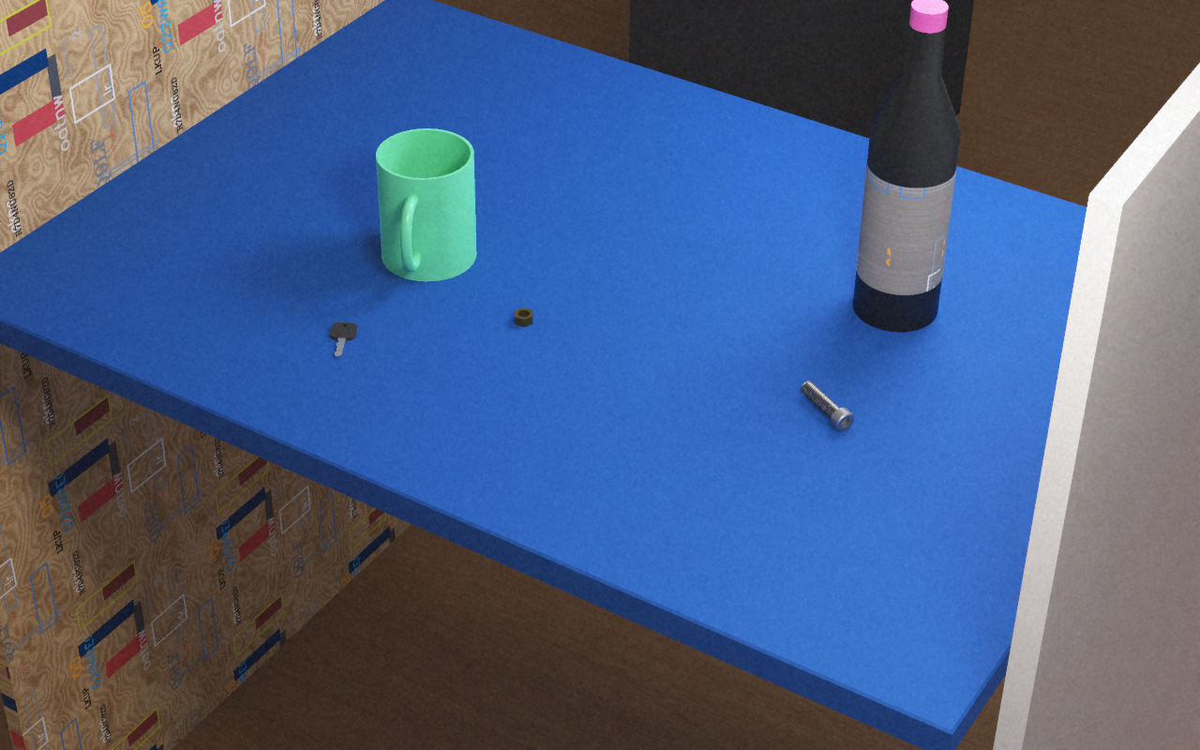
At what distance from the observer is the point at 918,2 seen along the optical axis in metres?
1.790

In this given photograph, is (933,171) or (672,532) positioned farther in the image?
(933,171)

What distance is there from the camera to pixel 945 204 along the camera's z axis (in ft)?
6.141

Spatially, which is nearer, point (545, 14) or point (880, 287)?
point (880, 287)

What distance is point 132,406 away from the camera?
7.456ft

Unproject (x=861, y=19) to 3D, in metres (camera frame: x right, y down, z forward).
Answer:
(0.382, -0.520, 3.212)

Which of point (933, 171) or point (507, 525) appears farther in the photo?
point (933, 171)

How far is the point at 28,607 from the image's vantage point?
7.332ft

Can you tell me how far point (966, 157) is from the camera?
11.915 feet

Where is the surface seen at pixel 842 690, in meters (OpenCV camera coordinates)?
(0.176, 0.229, 1.593)

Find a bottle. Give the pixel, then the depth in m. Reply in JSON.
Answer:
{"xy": [908, 186], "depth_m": 1.846}

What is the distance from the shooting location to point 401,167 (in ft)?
6.583

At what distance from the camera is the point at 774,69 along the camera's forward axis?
316.3 cm

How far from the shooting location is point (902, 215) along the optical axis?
1.864 metres

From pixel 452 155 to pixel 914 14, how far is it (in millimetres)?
456

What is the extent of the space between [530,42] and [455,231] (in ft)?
1.463

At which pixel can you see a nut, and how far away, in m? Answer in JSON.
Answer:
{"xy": [523, 317], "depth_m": 1.934}

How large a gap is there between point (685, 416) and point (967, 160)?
1902 mm

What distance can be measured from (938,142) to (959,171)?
334 millimetres
